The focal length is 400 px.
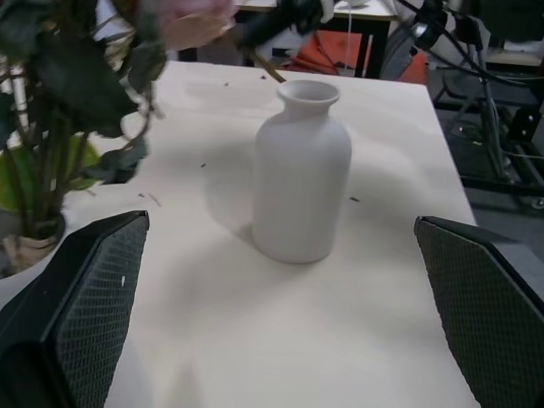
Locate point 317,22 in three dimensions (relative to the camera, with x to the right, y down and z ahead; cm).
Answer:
(4.2, -17.0, 37.4)

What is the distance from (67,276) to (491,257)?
0.245ft

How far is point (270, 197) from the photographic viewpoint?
1.034ft

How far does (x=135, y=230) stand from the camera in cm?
9.2

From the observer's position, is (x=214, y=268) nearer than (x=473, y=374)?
No

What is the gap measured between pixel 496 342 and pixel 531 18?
1.069 ft

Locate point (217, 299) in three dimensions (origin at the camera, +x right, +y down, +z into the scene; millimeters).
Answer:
(-42, 75, 311)

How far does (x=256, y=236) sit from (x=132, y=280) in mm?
265

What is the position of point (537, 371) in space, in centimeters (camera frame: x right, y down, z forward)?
(4.1, 2.6, 6.2)

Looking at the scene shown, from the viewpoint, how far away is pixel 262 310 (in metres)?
0.306

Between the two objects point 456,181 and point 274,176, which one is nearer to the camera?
point 274,176

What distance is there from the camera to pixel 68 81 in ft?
0.412

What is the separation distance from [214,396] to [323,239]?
0.485 ft

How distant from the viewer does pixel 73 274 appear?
6.5cm

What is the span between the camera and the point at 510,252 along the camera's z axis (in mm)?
74

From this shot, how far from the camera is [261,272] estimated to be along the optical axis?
338 millimetres

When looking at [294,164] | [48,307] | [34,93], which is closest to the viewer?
[48,307]

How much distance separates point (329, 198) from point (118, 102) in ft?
0.665

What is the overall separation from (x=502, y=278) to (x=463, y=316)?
0.048ft

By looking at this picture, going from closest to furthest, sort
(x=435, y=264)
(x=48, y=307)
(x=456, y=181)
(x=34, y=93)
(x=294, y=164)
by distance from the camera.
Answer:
(x=48, y=307) < (x=435, y=264) < (x=34, y=93) < (x=294, y=164) < (x=456, y=181)

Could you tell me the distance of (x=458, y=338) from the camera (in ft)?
0.273

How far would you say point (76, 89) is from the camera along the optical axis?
12.8 cm
